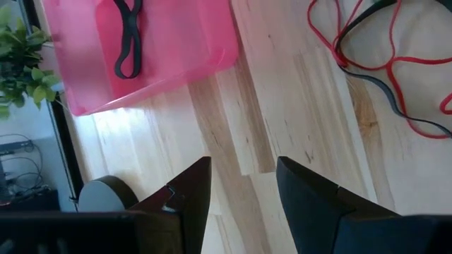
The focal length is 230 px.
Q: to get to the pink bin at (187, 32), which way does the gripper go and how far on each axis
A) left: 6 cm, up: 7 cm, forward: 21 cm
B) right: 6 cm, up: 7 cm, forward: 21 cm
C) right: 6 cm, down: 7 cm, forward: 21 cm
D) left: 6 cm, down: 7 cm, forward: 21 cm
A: A
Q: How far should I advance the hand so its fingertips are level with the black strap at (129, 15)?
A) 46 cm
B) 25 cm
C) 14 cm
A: B
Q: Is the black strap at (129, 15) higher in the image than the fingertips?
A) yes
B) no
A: A
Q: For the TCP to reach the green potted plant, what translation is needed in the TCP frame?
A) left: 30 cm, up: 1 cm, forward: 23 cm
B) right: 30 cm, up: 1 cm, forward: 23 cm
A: A
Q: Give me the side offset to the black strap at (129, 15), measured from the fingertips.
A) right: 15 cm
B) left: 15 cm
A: B
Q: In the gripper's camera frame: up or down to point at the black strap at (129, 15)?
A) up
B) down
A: A
